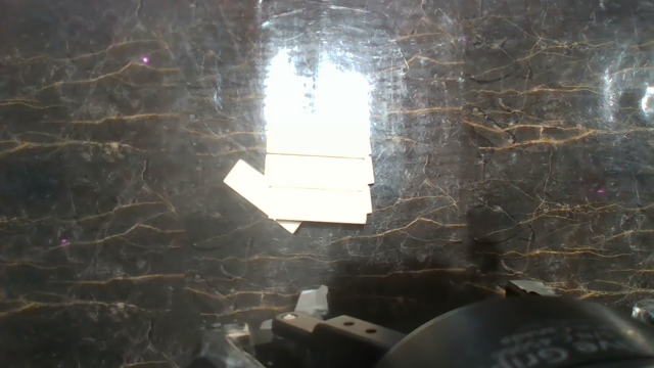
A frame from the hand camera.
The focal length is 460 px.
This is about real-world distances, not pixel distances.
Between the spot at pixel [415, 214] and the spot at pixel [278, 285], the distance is 6 in.
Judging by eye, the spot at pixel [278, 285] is 17 in from the camera.
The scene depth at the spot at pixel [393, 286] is 17 in.
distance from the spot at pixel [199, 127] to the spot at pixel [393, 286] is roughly 9 in
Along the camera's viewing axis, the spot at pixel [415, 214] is 17 in out.
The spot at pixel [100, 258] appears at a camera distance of 17 in.
